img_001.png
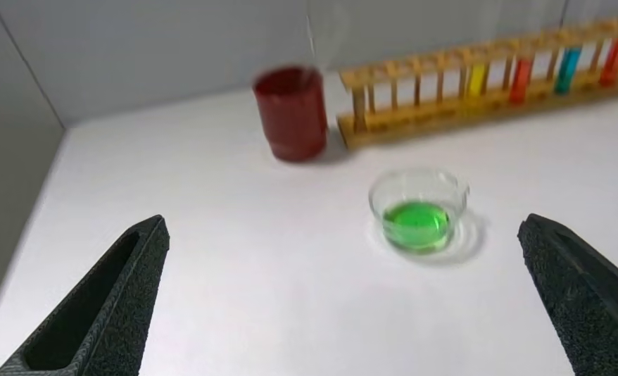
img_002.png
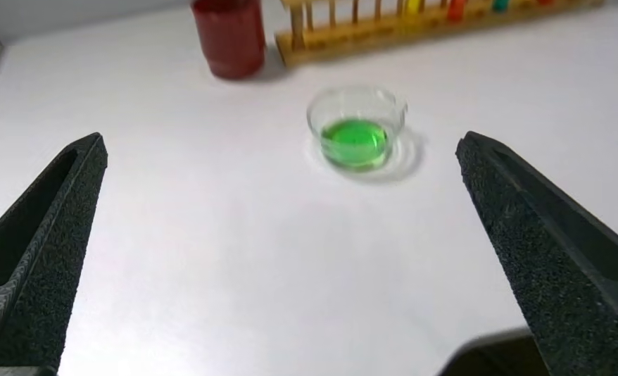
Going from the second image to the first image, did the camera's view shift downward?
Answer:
no
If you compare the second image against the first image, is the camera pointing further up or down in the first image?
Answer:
up
